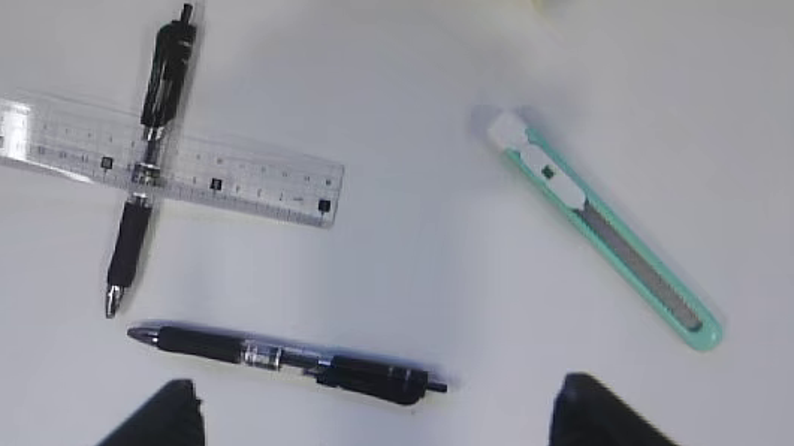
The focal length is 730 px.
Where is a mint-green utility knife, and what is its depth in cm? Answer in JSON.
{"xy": [527, 148], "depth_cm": 30.5}
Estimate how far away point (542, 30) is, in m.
0.318
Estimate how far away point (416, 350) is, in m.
0.326
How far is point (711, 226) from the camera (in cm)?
30.7
